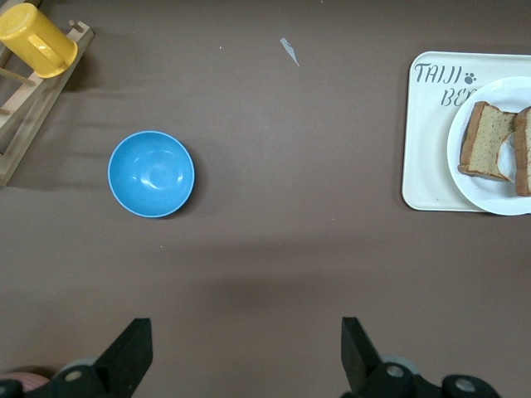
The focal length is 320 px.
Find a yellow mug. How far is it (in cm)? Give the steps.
Location: (28, 33)
Endpoints: (19, 57), (51, 22)
Span in pixels = sqrt((51 - 19)^2 + (57 - 22)^2) = 47 px
Real span: about 6.5 cm
Distance from the camera = focal length * real span / span in pixels = 320 * 6.5 / 47 = 44.3 cm
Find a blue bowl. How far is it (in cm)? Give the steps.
Location: (150, 173)
Endpoints: (108, 174), (194, 174)
Span in pixels = 194 - 108 = 86 px
Real span: about 13.1 cm
Distance from the camera = focal length * real span / span in pixels = 320 * 13.1 / 86 = 48.7 cm
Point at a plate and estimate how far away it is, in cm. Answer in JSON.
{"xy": [509, 93], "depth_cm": 51.7}
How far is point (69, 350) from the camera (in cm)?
56.8
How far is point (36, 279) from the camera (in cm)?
55.8
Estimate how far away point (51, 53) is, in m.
0.433
